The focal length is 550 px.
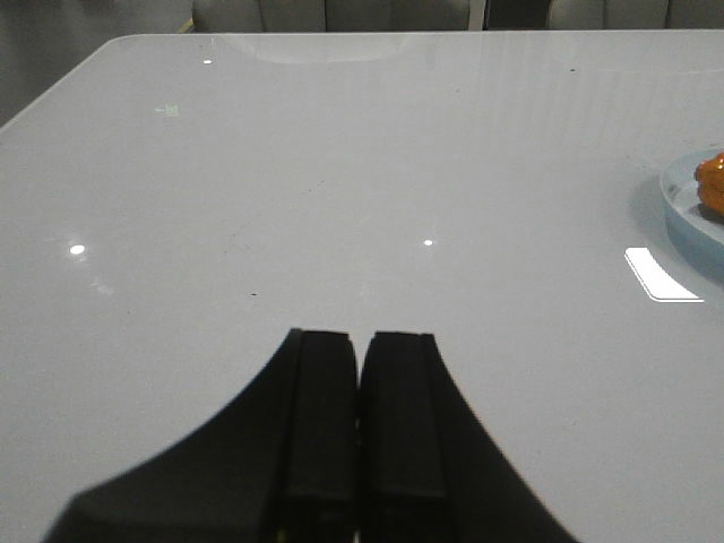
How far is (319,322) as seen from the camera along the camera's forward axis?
336mm

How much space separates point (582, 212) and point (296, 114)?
0.316 meters

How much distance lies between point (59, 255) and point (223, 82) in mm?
362

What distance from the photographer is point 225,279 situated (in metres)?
0.370

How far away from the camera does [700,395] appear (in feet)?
0.951

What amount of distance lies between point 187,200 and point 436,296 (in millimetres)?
227

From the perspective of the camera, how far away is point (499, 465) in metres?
0.078

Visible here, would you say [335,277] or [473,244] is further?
[473,244]

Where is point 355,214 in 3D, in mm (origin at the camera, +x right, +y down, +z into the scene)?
(-6, -25, 436)

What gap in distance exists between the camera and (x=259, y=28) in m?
1.058

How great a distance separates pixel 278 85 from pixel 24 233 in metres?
0.354

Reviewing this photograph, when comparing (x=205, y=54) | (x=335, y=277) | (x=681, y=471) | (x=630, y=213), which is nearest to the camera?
(x=681, y=471)

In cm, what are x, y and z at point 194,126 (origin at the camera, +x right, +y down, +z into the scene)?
(-17.6, -12.5, 57.9)

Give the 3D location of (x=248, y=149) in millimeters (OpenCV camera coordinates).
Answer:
(-110, -93, 533)

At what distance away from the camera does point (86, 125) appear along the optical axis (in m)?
0.583

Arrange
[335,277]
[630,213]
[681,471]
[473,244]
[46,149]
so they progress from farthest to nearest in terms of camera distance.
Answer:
[46,149] > [630,213] > [473,244] > [335,277] > [681,471]

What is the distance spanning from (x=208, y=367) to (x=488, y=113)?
1.380 ft

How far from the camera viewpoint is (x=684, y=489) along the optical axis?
0.816ft

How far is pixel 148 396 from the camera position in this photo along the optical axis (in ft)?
0.961

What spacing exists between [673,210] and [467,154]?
0.599 feet

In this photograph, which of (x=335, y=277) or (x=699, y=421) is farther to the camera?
(x=335, y=277)

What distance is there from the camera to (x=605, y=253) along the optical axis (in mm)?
390

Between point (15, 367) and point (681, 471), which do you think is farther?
point (15, 367)
